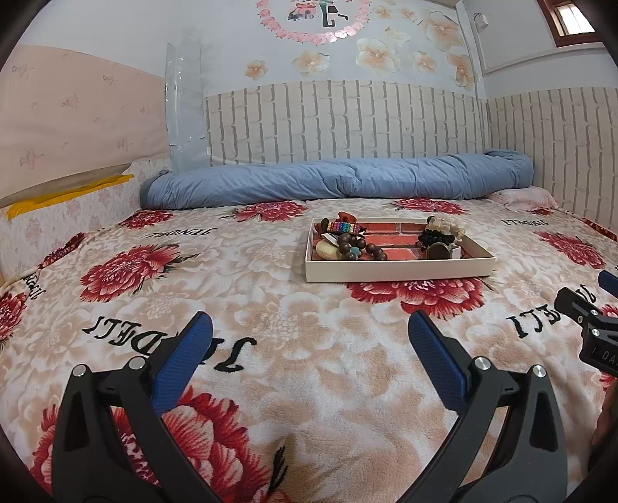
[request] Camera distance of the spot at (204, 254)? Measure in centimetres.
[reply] approximately 47.1 cm
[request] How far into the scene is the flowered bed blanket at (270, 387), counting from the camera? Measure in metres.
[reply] approximately 0.184 m
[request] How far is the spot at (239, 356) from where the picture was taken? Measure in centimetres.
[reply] approximately 21.8 cm
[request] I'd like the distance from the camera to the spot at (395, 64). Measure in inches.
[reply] approximately 41.4 in
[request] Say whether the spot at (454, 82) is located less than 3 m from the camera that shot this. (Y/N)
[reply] Y
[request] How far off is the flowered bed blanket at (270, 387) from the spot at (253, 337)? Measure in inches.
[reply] approximately 2.8 in
